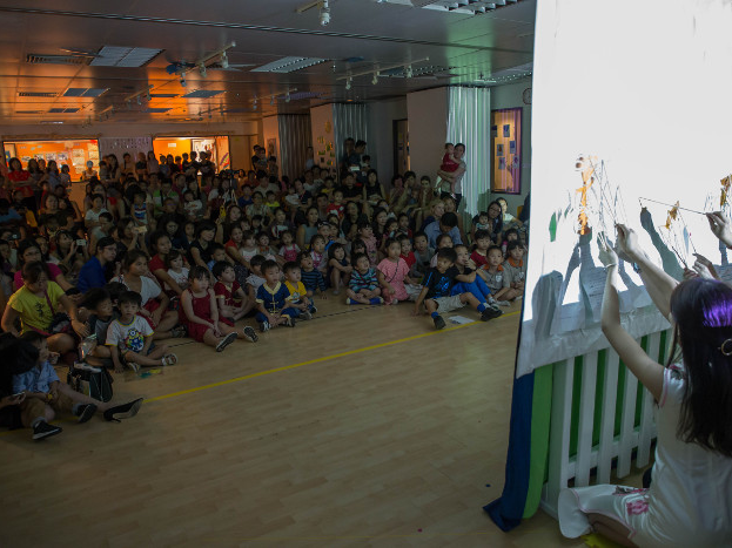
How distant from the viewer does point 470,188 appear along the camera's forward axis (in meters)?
9.74

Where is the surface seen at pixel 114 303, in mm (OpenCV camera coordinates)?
(-2307, 269, 5070)

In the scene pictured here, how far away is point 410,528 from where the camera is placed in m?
2.52

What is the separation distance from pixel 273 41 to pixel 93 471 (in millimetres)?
4520

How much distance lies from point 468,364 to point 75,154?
1605 cm

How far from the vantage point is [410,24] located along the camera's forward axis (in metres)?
5.25

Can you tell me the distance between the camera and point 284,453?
10.6ft

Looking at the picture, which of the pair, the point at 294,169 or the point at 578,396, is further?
the point at 294,169

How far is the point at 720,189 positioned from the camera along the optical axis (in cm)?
298

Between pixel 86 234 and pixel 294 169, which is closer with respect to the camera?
pixel 86 234

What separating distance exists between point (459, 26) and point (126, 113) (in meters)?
9.80

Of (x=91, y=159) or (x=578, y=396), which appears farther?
(x=91, y=159)

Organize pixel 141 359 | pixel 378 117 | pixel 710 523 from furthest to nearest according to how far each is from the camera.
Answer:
pixel 378 117
pixel 141 359
pixel 710 523

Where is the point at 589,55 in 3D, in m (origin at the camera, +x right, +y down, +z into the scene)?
(0.93, -0.91, 2.29)

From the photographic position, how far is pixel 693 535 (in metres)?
1.96

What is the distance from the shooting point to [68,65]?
6468 millimetres

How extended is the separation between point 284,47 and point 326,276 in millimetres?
2796

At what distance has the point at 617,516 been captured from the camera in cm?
231

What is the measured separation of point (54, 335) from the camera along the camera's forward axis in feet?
15.7

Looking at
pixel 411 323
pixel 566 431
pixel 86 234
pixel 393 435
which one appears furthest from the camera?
pixel 86 234

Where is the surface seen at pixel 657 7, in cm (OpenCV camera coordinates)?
(133, -122, 250)

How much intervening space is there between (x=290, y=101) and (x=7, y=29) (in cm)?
739

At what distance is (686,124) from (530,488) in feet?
6.37
